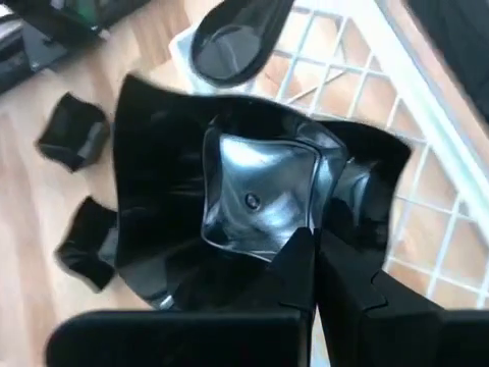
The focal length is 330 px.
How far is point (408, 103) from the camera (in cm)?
20.4
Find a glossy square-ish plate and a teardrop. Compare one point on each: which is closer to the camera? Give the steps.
Glossy square-ish plate: pixel (262, 199), depth ≈ 12.9 cm
Teardrop: pixel (235, 36), depth ≈ 22.1 cm
Depths: 12.9 < 22.1
Answer: glossy square-ish plate
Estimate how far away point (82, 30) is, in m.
0.46
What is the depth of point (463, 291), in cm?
30.8
